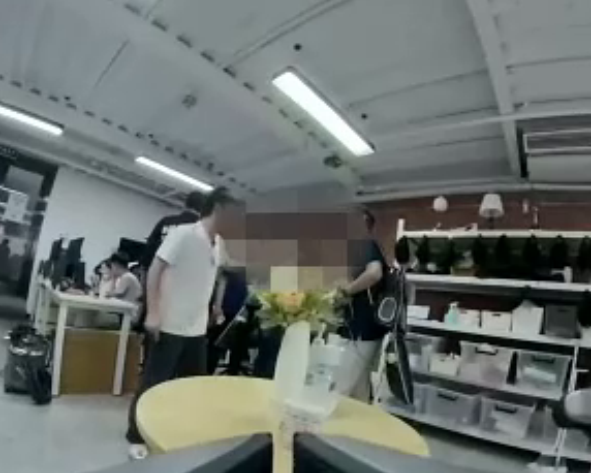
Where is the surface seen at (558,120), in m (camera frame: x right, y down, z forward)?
(2.411, -1.148, 2.352)

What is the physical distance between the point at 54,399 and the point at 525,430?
12.169 ft

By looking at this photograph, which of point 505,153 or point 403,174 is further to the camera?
point 403,174

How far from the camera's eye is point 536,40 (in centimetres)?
174.9

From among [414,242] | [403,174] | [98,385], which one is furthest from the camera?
[403,174]

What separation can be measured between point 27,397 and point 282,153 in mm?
3949

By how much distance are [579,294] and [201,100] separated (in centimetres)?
418.5

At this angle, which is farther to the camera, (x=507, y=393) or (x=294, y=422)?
(x=507, y=393)

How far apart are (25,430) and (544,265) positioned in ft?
13.327

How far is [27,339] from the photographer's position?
1846 mm

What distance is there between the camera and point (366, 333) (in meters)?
1.821

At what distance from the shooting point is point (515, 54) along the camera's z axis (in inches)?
76.52

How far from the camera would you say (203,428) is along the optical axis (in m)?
0.484

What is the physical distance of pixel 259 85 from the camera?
297.1 centimetres

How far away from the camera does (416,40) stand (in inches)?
83.67

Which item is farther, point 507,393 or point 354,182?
point 354,182

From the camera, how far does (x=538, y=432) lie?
182.6 centimetres

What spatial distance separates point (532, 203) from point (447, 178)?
1.192m

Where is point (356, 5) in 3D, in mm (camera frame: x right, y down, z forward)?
(417, -1621, 1939)

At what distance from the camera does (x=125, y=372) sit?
2.368 meters

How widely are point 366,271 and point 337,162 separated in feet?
6.197

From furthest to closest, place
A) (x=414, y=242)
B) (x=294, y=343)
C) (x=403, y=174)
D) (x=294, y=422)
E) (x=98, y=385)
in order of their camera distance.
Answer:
(x=403, y=174) > (x=414, y=242) > (x=98, y=385) > (x=294, y=343) > (x=294, y=422)

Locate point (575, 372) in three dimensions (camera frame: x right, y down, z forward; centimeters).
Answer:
(214.4, 95.8, 174.3)
